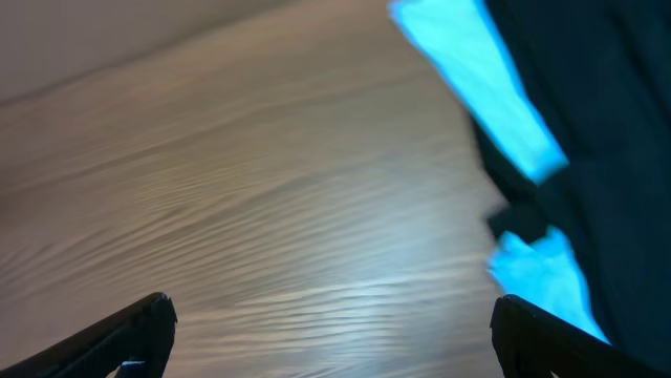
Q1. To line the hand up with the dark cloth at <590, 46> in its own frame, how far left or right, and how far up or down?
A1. 0.244 meters to the right, 0.060 meters up.

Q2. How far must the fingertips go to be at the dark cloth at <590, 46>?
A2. Roughly 0.374 meters.

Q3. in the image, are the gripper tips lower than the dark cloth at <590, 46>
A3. Yes.

